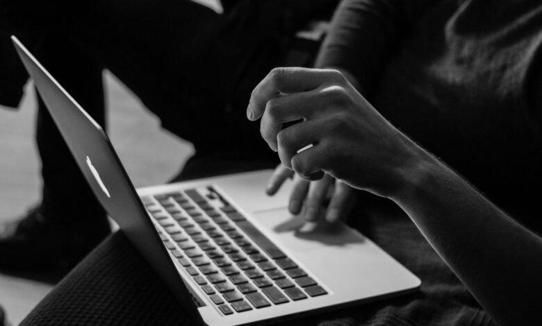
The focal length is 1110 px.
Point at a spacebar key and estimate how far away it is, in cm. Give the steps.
Position in the image: (260, 240)
Edge pixels: (238, 221), (281, 257)
Size in the image = √((281 - 238)² + (257 - 221)²) = 56 px
Real size ≈ 5.8 cm
Distance from the camera = focal length · real size / size in the image = 1110 · 5.8 / 56 = 115.0 cm
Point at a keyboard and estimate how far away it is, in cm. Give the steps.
Position in the image: (227, 252)
Edge pixels: (148, 195), (302, 299)
Size in the image = √((302 - 148)² + (299 - 195)²) = 186 px
Real size ≈ 18.7 cm
Distance from the camera = focal length · real size / size in the image = 1110 · 18.7 / 186 = 111.6 cm
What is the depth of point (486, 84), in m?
1.212
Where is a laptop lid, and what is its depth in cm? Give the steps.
Position in the image: (105, 175)
Edge pixels: (13, 36), (203, 323)
Size in the image = √((203 - 13)² + (323 - 36)²) = 344 px
Real size ≈ 31.6 cm
Distance from the camera = focal length · real size / size in the image = 1110 · 31.6 / 344 = 102.0 cm
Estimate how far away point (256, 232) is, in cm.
116.5
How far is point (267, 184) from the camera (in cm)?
128.8
